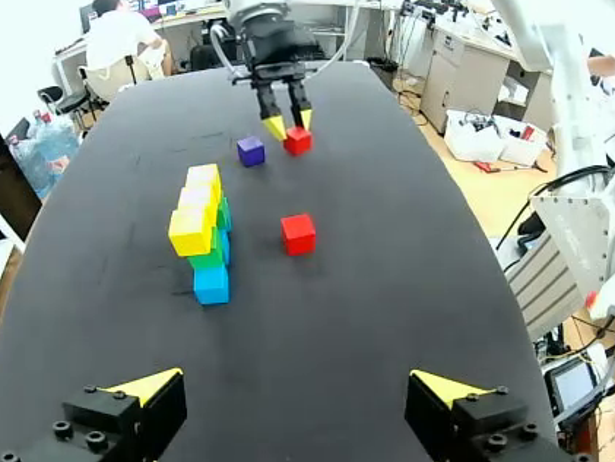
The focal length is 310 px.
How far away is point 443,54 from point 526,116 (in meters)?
0.83

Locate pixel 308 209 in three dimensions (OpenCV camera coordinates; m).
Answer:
(0.002, -0.027, 0.389)

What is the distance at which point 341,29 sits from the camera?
7.763 feet

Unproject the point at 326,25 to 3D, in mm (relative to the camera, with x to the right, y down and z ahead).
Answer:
(200, -1971, 2465)

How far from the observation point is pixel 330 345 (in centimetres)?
27.7

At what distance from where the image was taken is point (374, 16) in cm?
233.8

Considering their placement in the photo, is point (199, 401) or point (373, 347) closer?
point (199, 401)

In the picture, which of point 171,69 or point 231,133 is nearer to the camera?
point 231,133

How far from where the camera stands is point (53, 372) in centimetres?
22.9

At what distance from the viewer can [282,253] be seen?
0.34m

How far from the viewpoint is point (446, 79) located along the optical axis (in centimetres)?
175.8

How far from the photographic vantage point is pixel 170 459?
19.5 centimetres

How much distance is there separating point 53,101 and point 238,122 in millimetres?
2121

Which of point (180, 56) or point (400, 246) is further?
point (180, 56)

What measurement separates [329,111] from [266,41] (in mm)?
236

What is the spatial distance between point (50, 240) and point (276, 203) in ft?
1.16

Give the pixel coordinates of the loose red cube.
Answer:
(298,234)

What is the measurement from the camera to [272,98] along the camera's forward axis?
0.41 meters
